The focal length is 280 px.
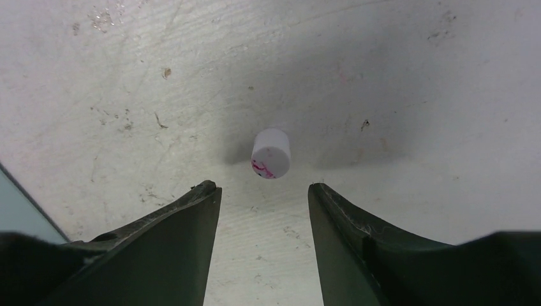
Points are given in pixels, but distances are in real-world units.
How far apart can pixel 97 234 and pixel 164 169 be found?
83 mm

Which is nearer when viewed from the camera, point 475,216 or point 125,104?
point 125,104

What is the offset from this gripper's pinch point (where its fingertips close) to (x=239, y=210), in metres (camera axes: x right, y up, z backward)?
(-0.016, -0.020, -0.033)

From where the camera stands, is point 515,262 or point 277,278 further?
point 277,278

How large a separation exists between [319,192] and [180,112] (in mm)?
86

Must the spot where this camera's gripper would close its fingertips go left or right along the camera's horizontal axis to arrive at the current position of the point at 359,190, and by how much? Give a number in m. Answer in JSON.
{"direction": "right", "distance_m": 0.059}

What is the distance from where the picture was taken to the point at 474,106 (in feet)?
0.467

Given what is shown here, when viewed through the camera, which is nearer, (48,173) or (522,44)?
(522,44)

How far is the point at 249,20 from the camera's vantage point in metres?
0.126

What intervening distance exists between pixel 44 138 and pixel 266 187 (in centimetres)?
13.4

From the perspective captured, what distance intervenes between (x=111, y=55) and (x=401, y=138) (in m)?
0.157

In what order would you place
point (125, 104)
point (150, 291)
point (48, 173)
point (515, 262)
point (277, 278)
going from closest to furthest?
point (515, 262)
point (150, 291)
point (125, 104)
point (48, 173)
point (277, 278)

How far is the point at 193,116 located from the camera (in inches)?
5.93

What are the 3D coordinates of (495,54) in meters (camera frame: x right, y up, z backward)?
(0.108, 0.047, -0.130)

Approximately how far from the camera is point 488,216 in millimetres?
177

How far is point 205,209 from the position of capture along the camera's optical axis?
11.7 cm

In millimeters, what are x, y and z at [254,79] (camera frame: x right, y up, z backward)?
(-7, 37, -140)

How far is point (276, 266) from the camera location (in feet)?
0.682

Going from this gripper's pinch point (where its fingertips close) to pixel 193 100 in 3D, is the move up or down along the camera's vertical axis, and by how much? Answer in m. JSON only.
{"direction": "up", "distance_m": 0.046}

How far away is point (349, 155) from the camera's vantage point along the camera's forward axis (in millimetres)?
159

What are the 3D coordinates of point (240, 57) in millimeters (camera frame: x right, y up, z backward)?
(-14, 46, -135)

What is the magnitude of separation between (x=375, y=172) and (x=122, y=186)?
157 mm

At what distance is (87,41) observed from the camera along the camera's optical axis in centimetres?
13.3

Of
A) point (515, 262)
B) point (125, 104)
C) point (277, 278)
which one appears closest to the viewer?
point (515, 262)

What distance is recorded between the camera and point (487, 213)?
6.94 inches

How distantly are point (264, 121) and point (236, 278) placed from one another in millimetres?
135

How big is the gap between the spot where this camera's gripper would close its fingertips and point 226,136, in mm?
35
